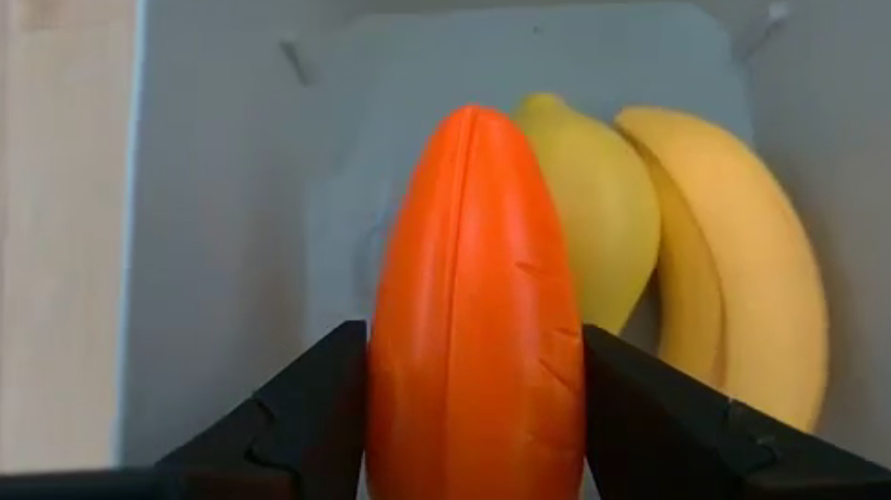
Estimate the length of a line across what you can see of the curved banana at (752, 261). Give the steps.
Real size ≈ 3.0 cm
Endpoints: (668, 279), (811, 250)
Size in the image = √((811 - 668)² + (279 - 250)²) = 146 px
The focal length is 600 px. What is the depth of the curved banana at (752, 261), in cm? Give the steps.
Distance = focal length × real size / size in the image = 600 × 3.0 / 146 = 12.3 cm
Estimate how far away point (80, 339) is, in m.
0.156
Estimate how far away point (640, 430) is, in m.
0.080
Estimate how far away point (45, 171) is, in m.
0.166
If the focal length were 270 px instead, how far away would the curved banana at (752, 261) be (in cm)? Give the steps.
Distance = focal length × real size / size in the image = 270 × 3.0 / 146 = 5.5 cm
